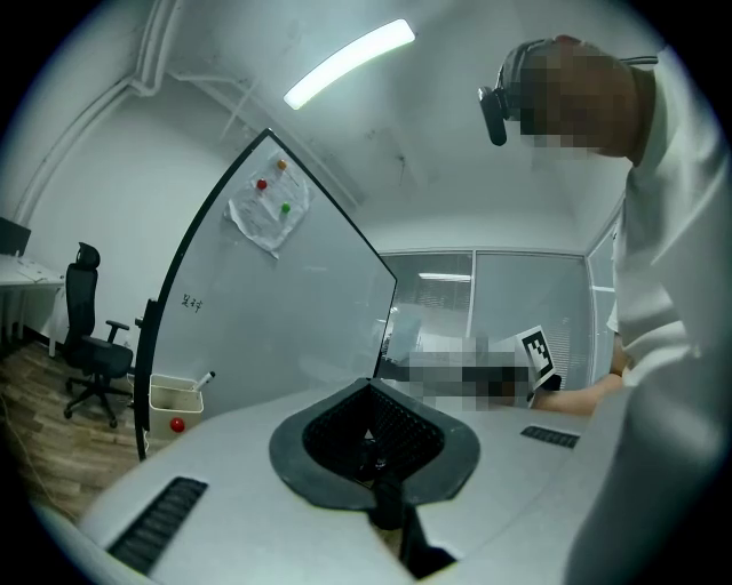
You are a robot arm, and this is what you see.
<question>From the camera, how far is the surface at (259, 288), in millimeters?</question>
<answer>around 462 millimeters</answer>
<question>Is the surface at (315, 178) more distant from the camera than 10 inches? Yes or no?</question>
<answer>yes</answer>
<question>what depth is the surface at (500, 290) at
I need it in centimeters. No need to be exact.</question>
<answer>around 150 centimeters</answer>
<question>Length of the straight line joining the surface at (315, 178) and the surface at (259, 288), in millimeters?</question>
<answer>around 460 millimeters</answer>
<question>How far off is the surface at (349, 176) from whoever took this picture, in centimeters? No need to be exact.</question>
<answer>around 265 centimeters</answer>
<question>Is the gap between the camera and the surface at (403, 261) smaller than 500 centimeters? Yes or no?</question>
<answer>yes</answer>
